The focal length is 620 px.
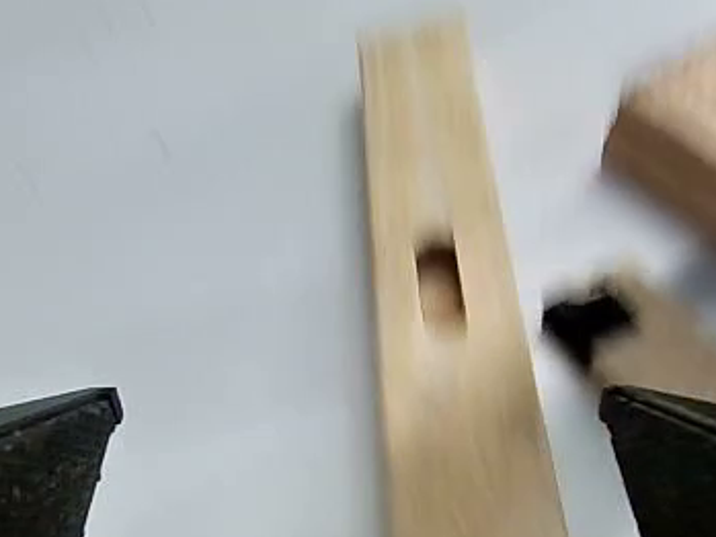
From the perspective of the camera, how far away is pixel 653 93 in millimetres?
170

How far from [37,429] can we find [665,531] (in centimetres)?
8.1

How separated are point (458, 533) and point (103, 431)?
2.67 inches

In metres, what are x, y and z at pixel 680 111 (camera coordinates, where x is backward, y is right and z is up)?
(-0.165, 0.080, 0.038)

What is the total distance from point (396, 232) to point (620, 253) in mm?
62

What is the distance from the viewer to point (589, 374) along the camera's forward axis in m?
0.148

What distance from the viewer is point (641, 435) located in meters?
0.085

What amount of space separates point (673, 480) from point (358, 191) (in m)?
0.145

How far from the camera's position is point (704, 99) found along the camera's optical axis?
0.165 m

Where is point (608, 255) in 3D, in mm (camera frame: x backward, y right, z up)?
(-175, 69, 3)

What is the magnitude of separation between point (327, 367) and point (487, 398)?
5.0 cm

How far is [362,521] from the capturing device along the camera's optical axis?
0.451ft

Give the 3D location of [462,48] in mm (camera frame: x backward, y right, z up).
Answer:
(-207, 32, 67)

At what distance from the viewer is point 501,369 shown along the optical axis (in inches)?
5.36

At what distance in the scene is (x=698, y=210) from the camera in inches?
6.60

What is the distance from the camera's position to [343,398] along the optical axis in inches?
6.27

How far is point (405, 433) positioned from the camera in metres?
0.130
